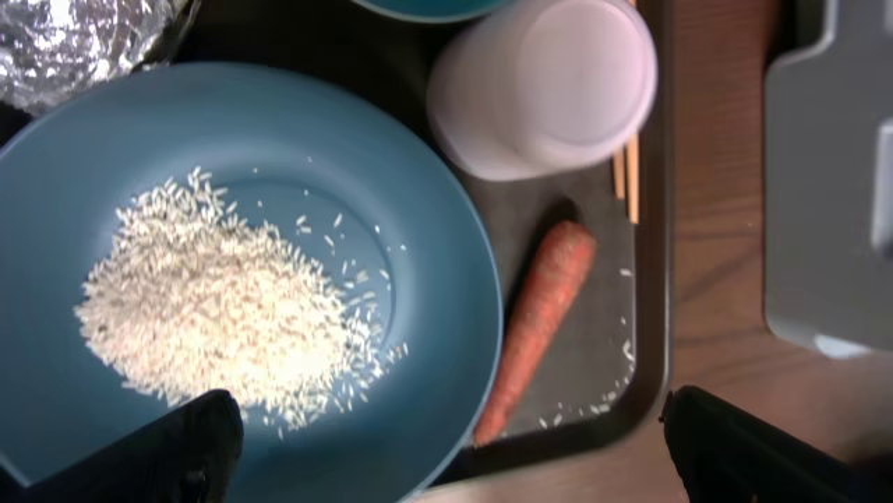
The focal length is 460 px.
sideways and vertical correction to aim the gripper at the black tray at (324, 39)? 2.2 inches to the left / 2.7 inches up
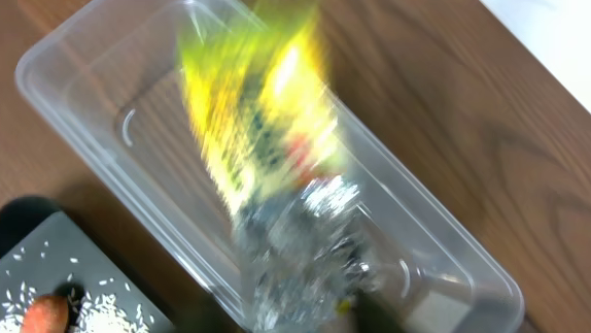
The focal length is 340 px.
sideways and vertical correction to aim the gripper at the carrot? 6.7 inches to the left / 4.6 inches down
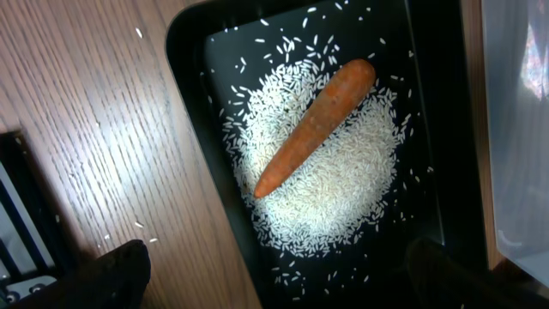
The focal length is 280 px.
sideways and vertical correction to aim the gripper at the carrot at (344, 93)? 1.9 inches to the right / 1.0 inches up
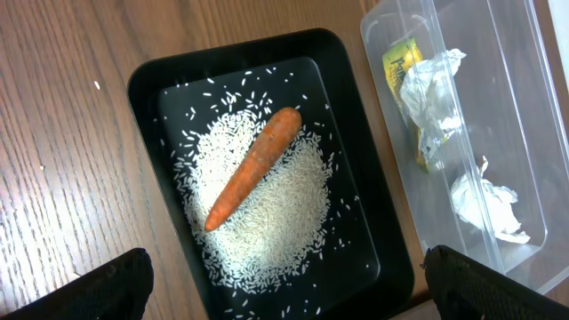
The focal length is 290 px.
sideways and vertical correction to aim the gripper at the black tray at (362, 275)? 3.2 inches to the right / 6.7 inches down
